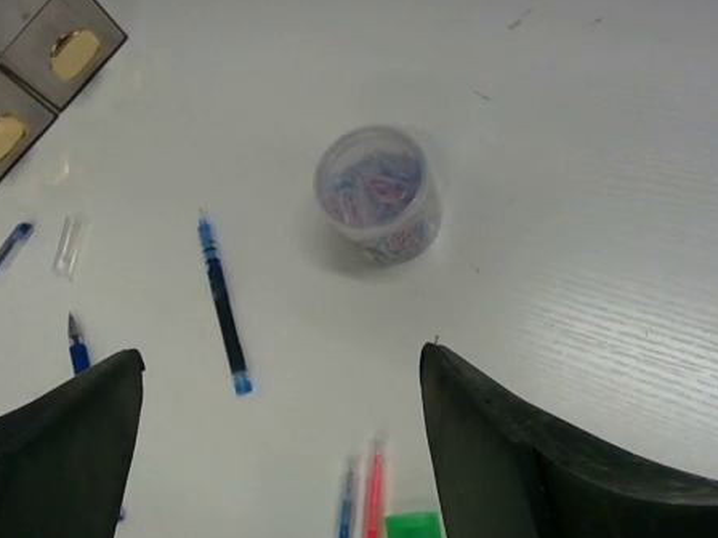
How deep is the blue pen relative to the fingertips, in the gripper's pointing direction in metres? Format: JSON
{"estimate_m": 0.155}
gripper has to go right for the blue pen? Format: JSON
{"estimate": false}
